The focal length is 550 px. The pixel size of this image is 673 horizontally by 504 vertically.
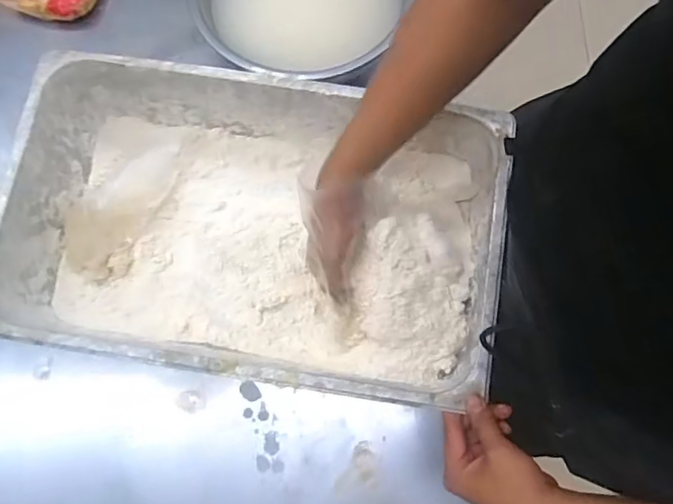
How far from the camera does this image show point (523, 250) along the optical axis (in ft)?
1.77

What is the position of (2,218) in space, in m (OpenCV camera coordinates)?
(-0.349, -0.035, 0.583)

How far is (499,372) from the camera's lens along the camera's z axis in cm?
53.1

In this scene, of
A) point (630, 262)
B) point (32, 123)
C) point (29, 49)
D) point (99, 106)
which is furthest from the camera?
point (29, 49)

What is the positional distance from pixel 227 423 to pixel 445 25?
1.670 feet

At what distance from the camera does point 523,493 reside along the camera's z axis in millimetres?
462

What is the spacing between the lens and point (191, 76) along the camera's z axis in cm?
62.3

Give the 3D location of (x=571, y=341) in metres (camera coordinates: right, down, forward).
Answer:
(0.228, 0.087, 0.523)

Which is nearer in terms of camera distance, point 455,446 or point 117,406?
point 455,446

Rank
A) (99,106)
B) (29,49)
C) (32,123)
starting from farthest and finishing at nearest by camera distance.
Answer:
1. (29,49)
2. (99,106)
3. (32,123)

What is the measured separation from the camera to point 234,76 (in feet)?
2.04

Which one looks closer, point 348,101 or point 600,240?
point 600,240

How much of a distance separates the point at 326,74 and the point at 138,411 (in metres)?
0.48

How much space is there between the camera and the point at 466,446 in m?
0.51

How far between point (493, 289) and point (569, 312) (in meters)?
0.07

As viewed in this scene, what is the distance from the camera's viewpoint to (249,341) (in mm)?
683

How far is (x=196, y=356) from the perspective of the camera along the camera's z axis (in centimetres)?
54.4

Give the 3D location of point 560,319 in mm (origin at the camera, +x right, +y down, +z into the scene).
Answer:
(220, 67, 529)

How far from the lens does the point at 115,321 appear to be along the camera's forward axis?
2.239ft

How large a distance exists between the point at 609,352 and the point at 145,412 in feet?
1.78

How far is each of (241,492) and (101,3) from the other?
701mm

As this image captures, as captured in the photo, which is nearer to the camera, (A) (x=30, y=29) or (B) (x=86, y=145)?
(B) (x=86, y=145)

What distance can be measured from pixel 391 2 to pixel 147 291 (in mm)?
540
